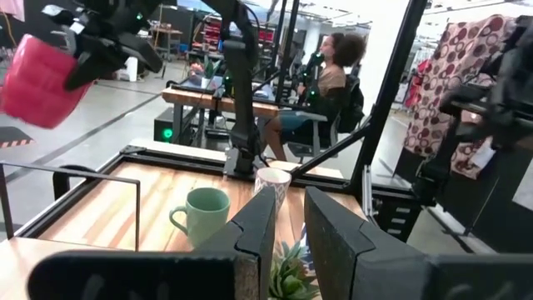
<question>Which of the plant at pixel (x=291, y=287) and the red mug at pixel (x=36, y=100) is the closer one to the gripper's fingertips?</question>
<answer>the plant</answer>
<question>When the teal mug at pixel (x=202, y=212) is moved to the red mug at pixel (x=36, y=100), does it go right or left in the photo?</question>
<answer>left</answer>
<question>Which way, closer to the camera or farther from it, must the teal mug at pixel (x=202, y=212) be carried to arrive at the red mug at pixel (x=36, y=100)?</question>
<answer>closer</answer>
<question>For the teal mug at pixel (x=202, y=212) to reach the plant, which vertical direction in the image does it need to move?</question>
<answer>down</answer>
